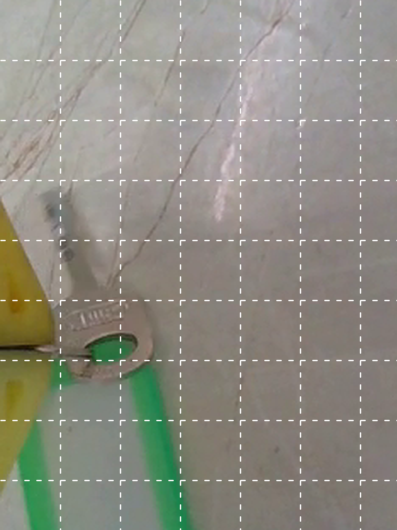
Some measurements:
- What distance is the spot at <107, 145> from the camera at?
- It's roughly 11.2 cm from the lens.
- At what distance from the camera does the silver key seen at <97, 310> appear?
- I'd estimate 10.8 cm.
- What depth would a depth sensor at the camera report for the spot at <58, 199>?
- Looks like 11.5 cm.
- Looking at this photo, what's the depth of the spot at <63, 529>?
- Around 10.4 cm.
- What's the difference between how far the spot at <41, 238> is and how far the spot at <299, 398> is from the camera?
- Close to 2.5 cm.
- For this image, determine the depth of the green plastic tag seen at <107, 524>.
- About 10.1 cm.
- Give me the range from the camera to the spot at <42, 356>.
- It's about 8.8 cm away.
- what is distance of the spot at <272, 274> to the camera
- 9.5 cm, roughly.
